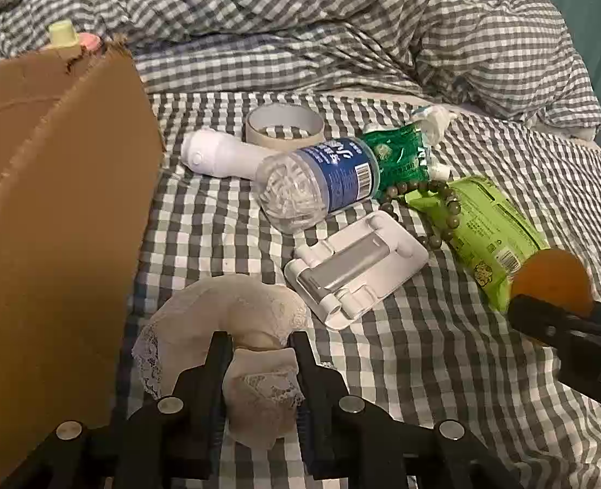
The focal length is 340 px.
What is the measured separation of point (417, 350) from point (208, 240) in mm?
172

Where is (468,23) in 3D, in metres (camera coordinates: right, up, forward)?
(0.244, 0.304, 0.347)

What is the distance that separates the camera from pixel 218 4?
0.323m

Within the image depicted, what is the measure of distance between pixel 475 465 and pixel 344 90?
49.7cm

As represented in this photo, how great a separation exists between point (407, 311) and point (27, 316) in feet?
0.746

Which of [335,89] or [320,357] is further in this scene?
[335,89]

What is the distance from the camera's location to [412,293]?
24.2cm

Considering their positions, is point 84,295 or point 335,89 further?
point 335,89

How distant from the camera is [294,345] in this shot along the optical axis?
0.107 m

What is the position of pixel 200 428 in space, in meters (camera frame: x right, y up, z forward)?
(-0.023, -0.044, 0.069)

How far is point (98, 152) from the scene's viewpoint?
0.151m

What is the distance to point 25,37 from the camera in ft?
0.964

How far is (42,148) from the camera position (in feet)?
0.339

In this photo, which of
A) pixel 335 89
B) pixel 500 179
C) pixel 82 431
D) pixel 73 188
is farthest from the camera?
pixel 335 89

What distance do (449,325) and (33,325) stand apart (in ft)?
0.822

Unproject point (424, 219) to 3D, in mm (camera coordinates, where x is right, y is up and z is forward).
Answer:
(118, 24, 301)

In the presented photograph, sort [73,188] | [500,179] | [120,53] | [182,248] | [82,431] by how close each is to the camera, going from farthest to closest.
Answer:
1. [500,179]
2. [182,248]
3. [120,53]
4. [73,188]
5. [82,431]

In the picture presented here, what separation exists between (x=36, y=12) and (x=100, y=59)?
1.158 feet

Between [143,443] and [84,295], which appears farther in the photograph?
[84,295]

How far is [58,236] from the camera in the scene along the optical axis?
0.113 m

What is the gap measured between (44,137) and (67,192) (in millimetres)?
28

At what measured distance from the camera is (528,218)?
322mm

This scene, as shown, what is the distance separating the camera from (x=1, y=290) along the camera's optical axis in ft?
0.248
